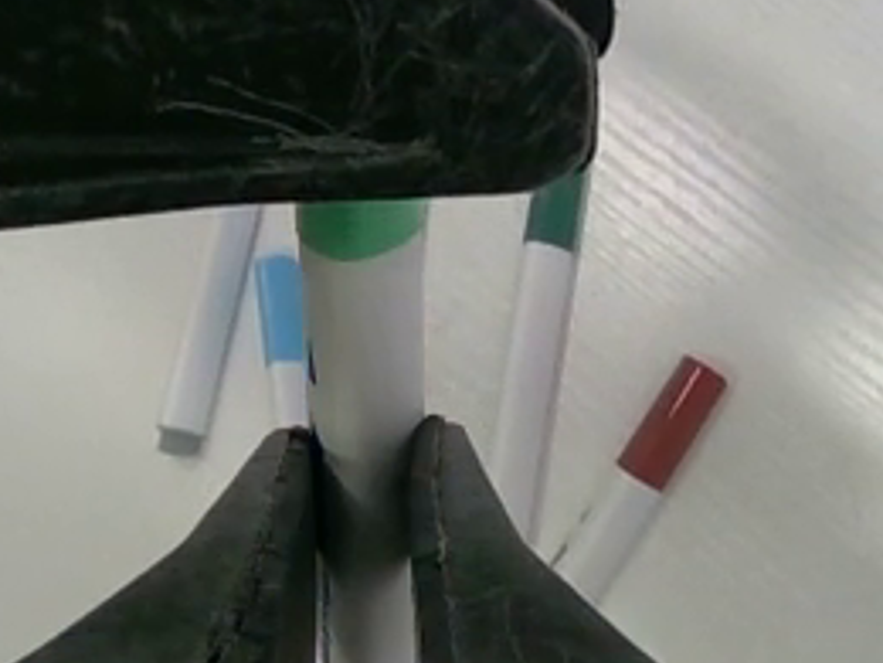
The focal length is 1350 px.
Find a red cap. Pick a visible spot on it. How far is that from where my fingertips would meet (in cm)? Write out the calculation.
Where the fingertips would meet: at (370, 456), depth: about 14.9 cm
Red cap: at (687, 406), depth: about 30.4 cm
Forward = object depth - fingertip depth = 30.4 - 14.9 = 15.5 cm
Right of the fingertips: about 6.6 cm
Down from the fingertips: about 0.9 cm
Distance = sqrt(forward^2 + right^2 + down^2) = sqrt(15.5^2 + 6.6^2 + 0.9^2) = 16.9 cm
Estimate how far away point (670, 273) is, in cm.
31.9
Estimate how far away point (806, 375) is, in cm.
30.0
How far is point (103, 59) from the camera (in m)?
0.102
